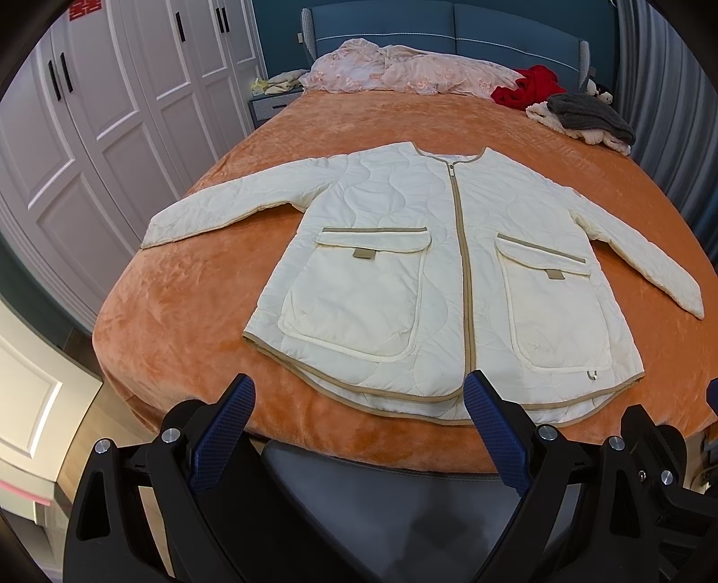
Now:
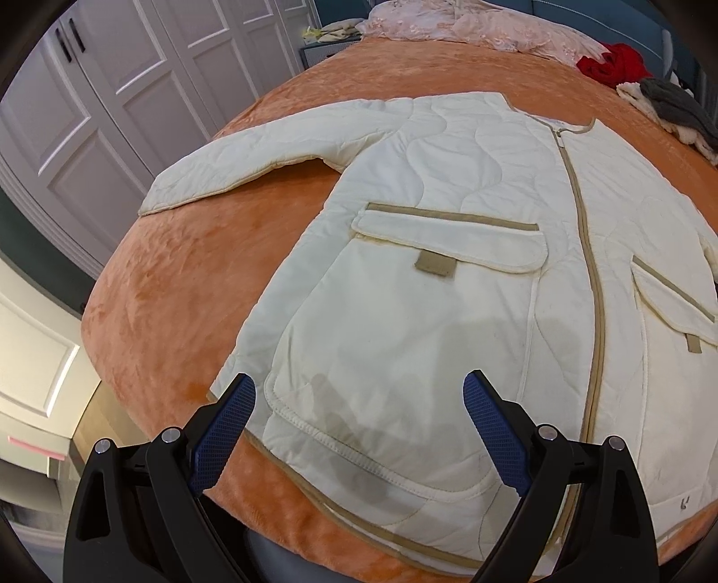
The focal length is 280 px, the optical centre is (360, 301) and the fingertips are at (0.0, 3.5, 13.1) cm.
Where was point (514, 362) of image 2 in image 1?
[411, 292]
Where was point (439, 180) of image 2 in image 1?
[365, 211]
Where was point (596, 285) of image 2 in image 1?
[464, 253]
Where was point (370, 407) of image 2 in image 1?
[338, 320]
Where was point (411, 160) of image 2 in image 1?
[347, 200]
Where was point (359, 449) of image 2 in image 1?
[335, 341]
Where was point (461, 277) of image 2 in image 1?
[378, 258]
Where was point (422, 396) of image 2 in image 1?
[362, 312]
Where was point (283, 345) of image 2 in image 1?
[287, 301]
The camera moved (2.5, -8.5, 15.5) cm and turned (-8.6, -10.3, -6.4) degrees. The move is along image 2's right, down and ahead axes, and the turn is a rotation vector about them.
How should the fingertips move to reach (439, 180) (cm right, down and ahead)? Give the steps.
In image 1: (365, 211)
Lens distortion: too large to triangulate
Estimated depth: about 24.3 cm
Right of the camera: about 7.6 cm
Down from the camera: about -11.6 cm
From the fingertips = (right, down, depth) - fingertips = (7.6, -11.6, 24.3) - (0.0, 3.5, 13.1) = (7.6, -15.1, 11.2) cm
Between the fingers? no
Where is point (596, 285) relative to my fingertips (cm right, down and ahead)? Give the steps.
In image 1: (464, 253)
Lens distortion: large, but it has little effect on this depth
With the camera's turn undone = (464, 253) rotated by (8.6, 10.3, 6.4) degrees = (540, 218)
Disparity in y = 218 - 285 = -67 px
Pixels from centre = 218 - 301 = -83 px
Depth = (focal length * move down - pixels from centre * move ahead) / disparity = (280 * (-8.5) - (-83) * 15.5) / (-67) = (-2380 - (-1286.5)) / (-67) = -1093.5 / (-67) = 16.3 cm
Right of the camera: about 18.8 cm
Down from the camera: about -1.3 cm
From the fingertips = (right, down, depth) - fingertips = (18.8, -1.3, 16.3) - (0.0, 3.5, 13.1) = (18.8, -4.8, 3.2) cm
Between the fingers? no
